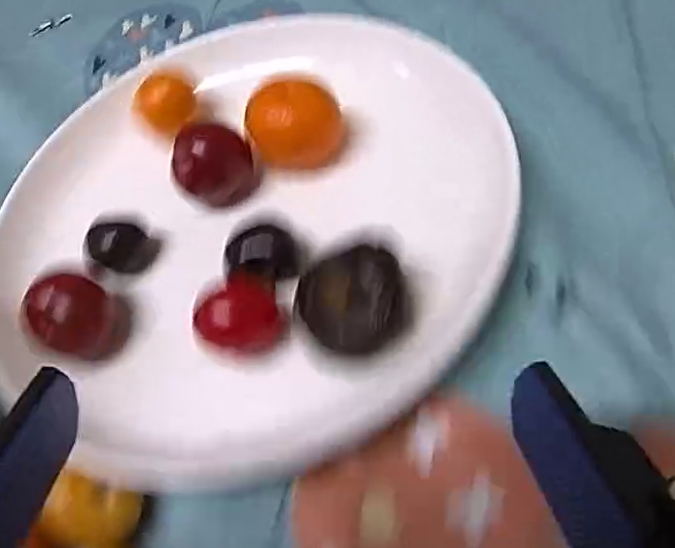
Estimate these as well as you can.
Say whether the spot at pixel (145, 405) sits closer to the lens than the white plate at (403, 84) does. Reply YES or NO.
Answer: YES.
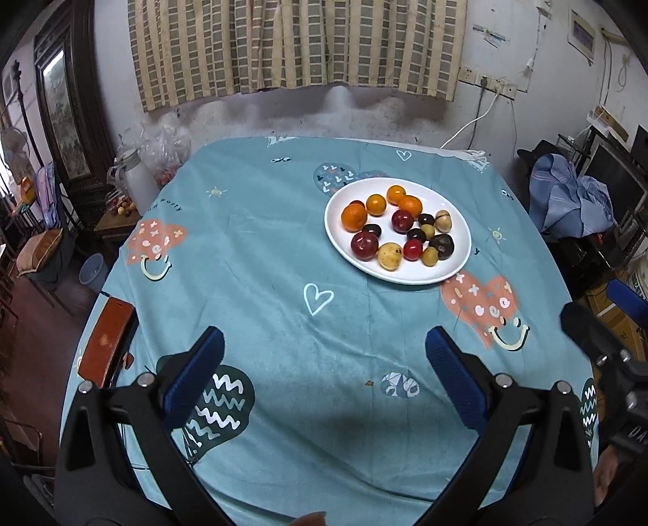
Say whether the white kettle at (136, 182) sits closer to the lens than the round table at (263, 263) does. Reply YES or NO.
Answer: NO.
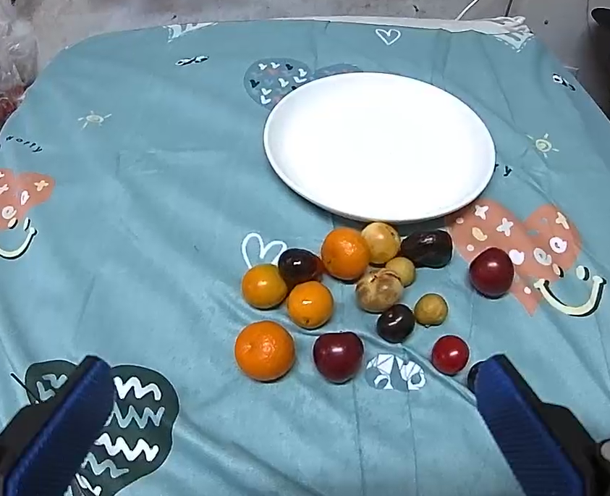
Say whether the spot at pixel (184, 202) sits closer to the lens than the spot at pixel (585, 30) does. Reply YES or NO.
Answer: YES.
